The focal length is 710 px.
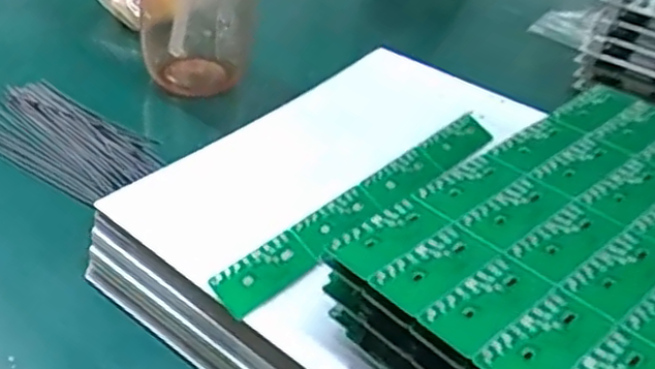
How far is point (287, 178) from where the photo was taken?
0.44m

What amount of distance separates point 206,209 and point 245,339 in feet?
0.64

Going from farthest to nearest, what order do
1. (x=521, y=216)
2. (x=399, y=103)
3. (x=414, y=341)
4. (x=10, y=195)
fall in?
(x=399, y=103)
(x=10, y=195)
(x=521, y=216)
(x=414, y=341)

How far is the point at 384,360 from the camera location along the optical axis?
0.826ft

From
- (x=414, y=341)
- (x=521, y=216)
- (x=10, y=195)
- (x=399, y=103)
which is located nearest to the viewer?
(x=414, y=341)

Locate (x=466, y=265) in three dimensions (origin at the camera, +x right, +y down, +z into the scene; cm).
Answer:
(4.5, 2.7, 25.3)

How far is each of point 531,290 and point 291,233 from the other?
9.9 cm

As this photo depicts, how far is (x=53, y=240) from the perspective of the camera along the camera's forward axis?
34.1 cm

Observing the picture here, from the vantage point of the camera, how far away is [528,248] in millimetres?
266

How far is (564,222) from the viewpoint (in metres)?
0.28

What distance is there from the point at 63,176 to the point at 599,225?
265 millimetres

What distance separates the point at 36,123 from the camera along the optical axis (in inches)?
16.31

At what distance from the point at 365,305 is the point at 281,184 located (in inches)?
8.16

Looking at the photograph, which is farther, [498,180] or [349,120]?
[349,120]

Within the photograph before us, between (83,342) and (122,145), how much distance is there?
14.0 centimetres

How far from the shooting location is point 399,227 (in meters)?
0.27

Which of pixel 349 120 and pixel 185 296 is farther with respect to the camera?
pixel 349 120

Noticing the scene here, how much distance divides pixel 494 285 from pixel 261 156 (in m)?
0.22

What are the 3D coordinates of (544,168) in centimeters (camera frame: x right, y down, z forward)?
(8.6, -0.7, 30.9)

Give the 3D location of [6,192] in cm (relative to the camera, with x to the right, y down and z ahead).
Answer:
(-17.9, 0.5, 37.1)

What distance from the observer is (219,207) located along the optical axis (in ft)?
1.50

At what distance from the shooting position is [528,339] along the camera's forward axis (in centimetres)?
23.1
